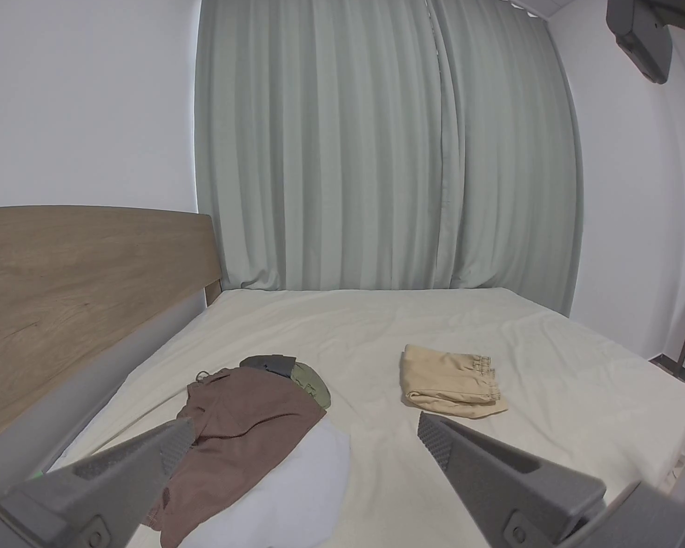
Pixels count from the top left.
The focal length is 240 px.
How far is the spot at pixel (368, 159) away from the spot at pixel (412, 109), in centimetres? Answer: 45.2 centimetres
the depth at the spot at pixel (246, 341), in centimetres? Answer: 74.9 centimetres
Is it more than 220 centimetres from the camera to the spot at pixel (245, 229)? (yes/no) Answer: no
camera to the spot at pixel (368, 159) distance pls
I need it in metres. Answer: 1.378 metres
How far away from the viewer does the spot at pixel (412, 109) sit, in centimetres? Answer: 135.0 centimetres
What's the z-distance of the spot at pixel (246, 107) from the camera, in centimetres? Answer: 118.2 centimetres
